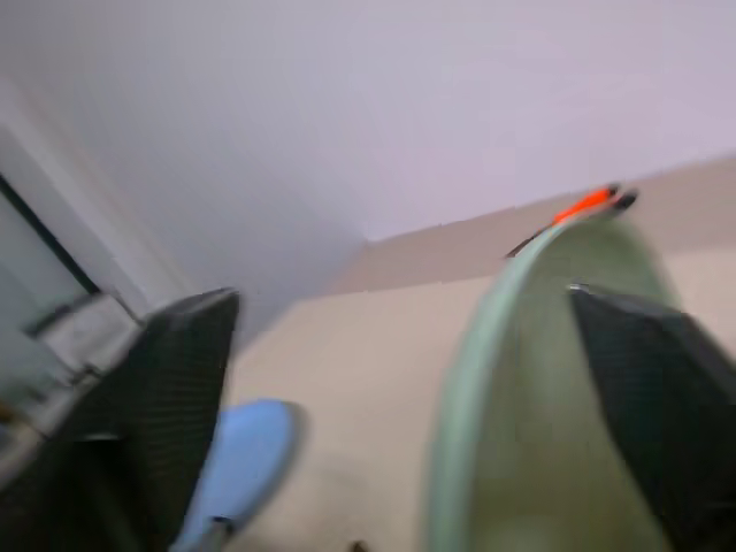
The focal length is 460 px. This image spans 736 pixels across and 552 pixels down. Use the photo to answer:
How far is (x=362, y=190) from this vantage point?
33.14 inches

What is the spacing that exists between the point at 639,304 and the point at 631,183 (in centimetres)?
52.3

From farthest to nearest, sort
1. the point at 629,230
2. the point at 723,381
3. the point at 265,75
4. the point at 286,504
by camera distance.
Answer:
the point at 265,75 > the point at 286,504 > the point at 629,230 > the point at 723,381

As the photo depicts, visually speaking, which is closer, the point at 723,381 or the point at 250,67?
the point at 723,381

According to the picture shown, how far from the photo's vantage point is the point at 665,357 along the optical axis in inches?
2.76

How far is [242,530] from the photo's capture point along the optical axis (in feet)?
1.297

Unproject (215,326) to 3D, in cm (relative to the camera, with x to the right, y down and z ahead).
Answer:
(-2.7, 0.9, 8.4)

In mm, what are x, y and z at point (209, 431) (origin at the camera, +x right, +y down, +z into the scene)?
(-27, 28, 80)

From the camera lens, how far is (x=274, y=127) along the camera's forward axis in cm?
86.7

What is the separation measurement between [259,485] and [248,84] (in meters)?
0.703

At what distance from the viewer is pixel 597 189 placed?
0.599 m

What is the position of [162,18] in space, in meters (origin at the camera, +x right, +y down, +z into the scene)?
(-0.382, -0.491, 0.861)

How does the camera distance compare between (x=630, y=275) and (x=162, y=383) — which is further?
(x=630, y=275)

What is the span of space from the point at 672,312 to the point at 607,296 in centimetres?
1.5

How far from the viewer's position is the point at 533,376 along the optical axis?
0.111 meters

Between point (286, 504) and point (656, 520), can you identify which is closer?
point (656, 520)

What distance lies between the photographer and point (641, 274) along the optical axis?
0.505 feet

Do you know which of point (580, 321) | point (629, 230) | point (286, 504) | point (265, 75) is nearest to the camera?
point (580, 321)

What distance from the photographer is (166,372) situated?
0.216 ft

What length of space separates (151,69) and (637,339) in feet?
3.659

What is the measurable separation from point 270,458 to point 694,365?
44.8cm

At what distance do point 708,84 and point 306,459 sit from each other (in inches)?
22.35

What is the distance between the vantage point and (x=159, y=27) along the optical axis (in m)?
0.879
